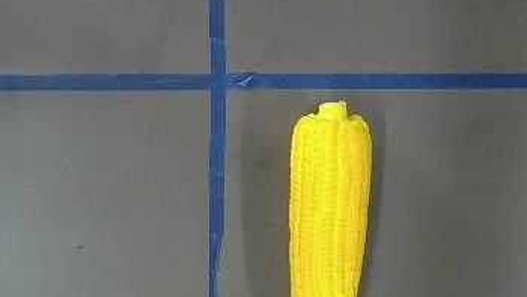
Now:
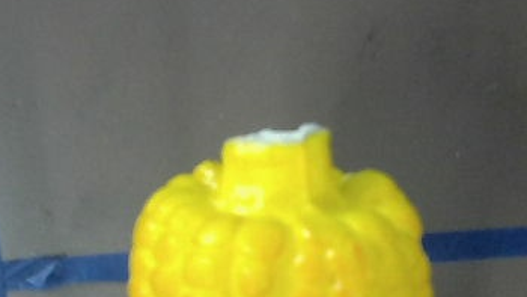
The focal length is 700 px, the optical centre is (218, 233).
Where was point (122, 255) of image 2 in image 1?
[283, 74]
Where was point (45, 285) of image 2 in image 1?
[246, 86]
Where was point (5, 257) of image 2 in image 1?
[227, 71]
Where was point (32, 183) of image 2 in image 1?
[245, 34]
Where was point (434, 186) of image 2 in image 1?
[435, 49]
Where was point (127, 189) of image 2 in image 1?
[289, 41]
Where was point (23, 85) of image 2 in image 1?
out of view
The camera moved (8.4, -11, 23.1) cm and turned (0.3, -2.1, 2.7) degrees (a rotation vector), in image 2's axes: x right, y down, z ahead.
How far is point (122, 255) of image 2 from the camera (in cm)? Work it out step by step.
Same point in image 1: (283, 74)
Lens distortion: small
Without the rotation = (283, 74) rotated by (-0.3, 2.1, -2.7) degrees = (301, 74)
Disparity in y = 74 − 255 = -181 px
Pixels from centre = 74 − 233 = -159 px
Depth = (focal length × move down − pixels from centre × move ahead) ÷ disparity = (700 × (-11) − (-159) × 23.1) ÷ (-181) = (-7700 − (-3672.9)) ÷ (-181) = -4027.1 ÷ (-181) = 22.2 cm
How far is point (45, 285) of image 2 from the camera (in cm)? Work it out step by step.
Same point in image 1: (246, 86)
Lens distortion: small
Without the rotation = (246, 86) rotated by (-0.3, 2.1, -2.7) degrees = (265, 88)
Disparity in x = 265 − 45 = 220 px
Pixels from centre = 265 − 218 = 47 px
Depth = (focal length × move right − pixels from centre × move ahead) ÷ disparity = (700 × 8.4 − 47 × 23.1) ÷ 220 = (5880 − 1085.7) ÷ 220 = 4794.3 ÷ 220 = 21.8 cm
